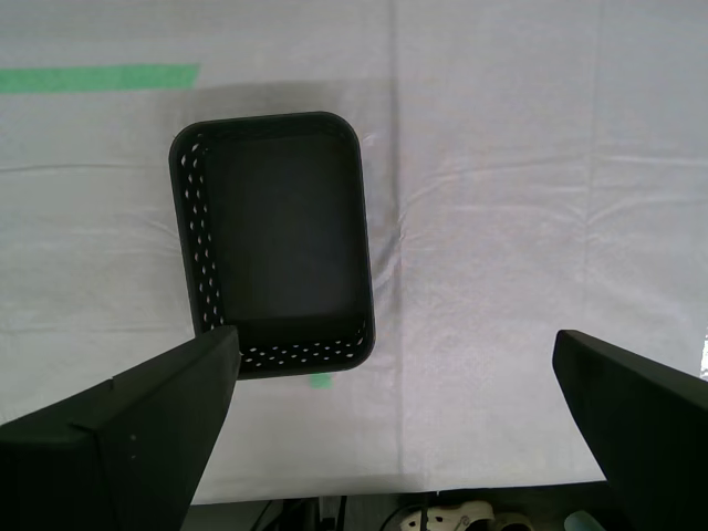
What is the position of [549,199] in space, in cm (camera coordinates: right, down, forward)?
(16.5, -6.0, 37.6)

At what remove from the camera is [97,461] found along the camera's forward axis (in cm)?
5.8

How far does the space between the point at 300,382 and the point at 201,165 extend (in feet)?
0.69

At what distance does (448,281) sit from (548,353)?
0.12 m

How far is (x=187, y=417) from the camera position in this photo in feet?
0.27

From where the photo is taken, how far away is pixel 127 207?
36.6 centimetres

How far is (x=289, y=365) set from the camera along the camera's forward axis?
343 millimetres

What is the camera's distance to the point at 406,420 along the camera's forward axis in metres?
0.41

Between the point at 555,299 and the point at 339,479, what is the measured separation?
268 mm

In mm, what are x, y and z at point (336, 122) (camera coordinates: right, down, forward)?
(-18, -104, 307)

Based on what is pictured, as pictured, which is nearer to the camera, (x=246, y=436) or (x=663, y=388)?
(x=663, y=388)

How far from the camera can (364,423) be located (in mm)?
406

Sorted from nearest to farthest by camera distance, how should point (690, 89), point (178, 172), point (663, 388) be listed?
1. point (663, 388)
2. point (178, 172)
3. point (690, 89)

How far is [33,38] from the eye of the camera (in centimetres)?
34.0

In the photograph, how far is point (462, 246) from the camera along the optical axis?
380 millimetres

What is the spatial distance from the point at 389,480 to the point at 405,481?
1.5cm

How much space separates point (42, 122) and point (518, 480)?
1.774 feet

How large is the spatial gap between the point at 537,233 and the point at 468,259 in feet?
0.21

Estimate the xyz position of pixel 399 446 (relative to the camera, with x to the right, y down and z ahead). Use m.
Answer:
(0.037, 0.171, 0.411)

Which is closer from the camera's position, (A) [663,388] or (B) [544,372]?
(A) [663,388]

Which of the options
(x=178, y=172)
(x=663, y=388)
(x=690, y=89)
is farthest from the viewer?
(x=690, y=89)

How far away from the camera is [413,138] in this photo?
0.36 meters
